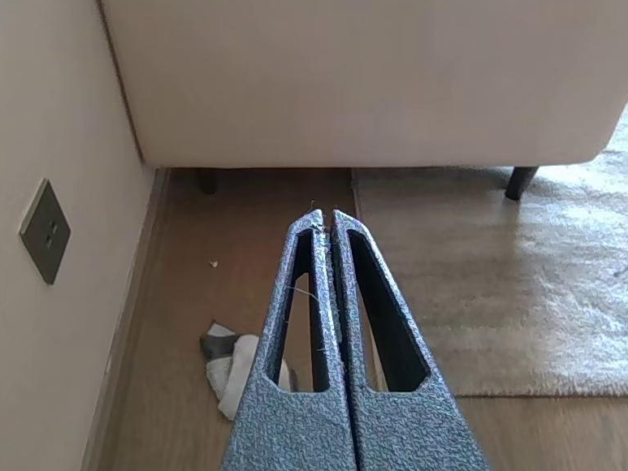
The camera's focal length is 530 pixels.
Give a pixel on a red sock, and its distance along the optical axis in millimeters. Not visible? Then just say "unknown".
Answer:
unknown
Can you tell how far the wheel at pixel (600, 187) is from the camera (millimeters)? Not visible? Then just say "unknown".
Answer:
unknown
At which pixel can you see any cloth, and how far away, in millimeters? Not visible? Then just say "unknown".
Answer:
(236, 364), 801 mm
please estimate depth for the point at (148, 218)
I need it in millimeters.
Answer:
~983 mm.
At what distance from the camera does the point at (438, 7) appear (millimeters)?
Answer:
~776 mm.
